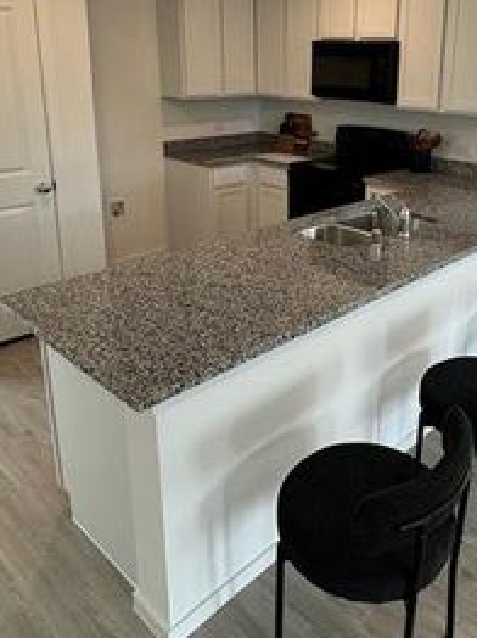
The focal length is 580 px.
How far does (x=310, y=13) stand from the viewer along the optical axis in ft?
13.7

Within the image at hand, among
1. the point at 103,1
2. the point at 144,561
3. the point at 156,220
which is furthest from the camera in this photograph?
the point at 156,220

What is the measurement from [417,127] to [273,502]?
3.06 metres

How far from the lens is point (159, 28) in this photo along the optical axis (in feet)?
14.8

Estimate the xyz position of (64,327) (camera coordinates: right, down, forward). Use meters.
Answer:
(-0.50, 0.00, 1.86)

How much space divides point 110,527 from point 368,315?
1153 millimetres

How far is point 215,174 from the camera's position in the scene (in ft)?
15.1

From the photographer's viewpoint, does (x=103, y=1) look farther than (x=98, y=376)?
Yes

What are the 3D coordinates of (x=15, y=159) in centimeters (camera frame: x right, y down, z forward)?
(-128, -98, 354)

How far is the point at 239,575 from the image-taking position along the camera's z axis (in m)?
2.15

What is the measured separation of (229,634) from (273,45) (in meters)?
4.18

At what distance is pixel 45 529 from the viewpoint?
2.49 m

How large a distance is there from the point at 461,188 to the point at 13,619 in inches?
124

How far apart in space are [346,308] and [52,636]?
136 centimetres

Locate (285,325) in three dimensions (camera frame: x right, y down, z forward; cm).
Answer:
(16, 0, 182)

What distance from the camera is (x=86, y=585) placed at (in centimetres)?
226

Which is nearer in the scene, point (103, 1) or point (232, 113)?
point (103, 1)

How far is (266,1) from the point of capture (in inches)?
177

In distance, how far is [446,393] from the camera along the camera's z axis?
2.13 meters

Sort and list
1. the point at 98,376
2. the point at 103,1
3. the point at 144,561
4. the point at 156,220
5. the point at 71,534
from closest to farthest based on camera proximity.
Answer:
the point at 98,376 < the point at 144,561 < the point at 71,534 < the point at 103,1 < the point at 156,220

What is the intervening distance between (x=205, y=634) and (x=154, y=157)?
3751 millimetres

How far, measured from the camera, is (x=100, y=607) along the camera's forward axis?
2.17 m
